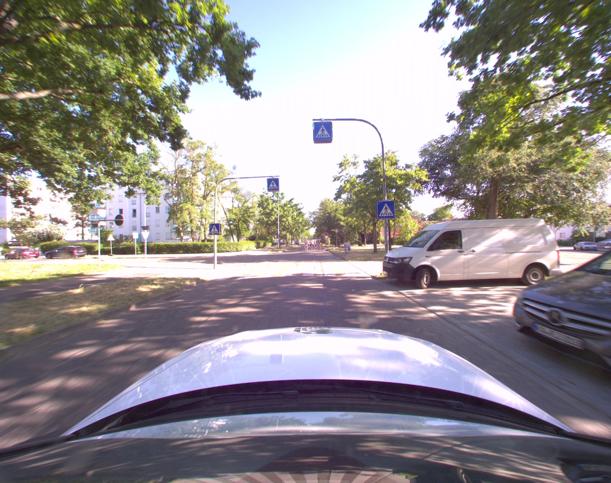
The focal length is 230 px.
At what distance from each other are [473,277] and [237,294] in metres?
7.27

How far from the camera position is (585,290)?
8.82 feet

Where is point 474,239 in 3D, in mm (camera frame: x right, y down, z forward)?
(5153, -20, 7168)

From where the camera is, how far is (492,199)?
69.7 ft

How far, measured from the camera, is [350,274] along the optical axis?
10288mm

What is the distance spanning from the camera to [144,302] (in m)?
6.61

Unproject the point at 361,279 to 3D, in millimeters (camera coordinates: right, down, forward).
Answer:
(1976, 1503, 8806)

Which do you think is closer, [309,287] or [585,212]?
[309,287]

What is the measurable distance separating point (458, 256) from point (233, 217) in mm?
42330

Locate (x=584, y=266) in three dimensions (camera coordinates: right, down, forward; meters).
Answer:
(4.14, 0.39, 3.44)

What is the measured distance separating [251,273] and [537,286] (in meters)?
10.6

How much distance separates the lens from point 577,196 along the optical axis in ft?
56.3

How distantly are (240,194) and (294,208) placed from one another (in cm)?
1070

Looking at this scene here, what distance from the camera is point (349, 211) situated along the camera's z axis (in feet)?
130

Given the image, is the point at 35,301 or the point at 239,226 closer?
the point at 35,301

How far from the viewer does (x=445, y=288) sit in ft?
22.8

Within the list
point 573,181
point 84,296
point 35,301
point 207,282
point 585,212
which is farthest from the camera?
point 585,212

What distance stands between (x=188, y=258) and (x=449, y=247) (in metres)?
25.5

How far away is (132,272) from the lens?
12356 mm

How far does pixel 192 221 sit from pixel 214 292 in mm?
29709

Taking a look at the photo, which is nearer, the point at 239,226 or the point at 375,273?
the point at 375,273

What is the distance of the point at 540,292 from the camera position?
3.00m

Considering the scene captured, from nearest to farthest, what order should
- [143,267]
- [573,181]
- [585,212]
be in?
[143,267] < [573,181] < [585,212]
